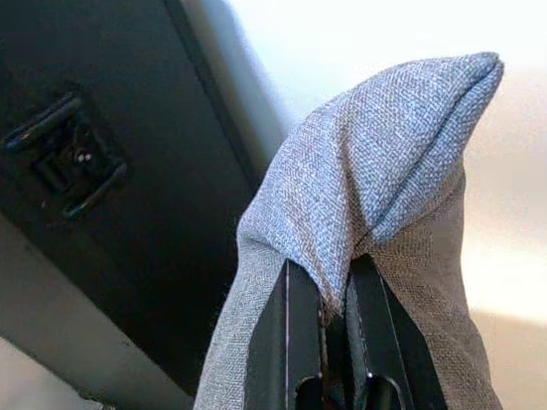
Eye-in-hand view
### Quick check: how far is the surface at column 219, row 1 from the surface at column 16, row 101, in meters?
Around 0.301 m, point to point.

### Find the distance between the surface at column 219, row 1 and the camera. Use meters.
0.519 m, roughly.

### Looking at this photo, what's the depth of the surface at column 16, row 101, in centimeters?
It's about 32.0 cm away.

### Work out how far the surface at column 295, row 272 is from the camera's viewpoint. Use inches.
The camera is 3.4 in from the surface at column 295, row 272.

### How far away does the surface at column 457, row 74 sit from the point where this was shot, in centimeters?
Its depth is about 8.2 cm.

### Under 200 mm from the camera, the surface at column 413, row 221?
yes

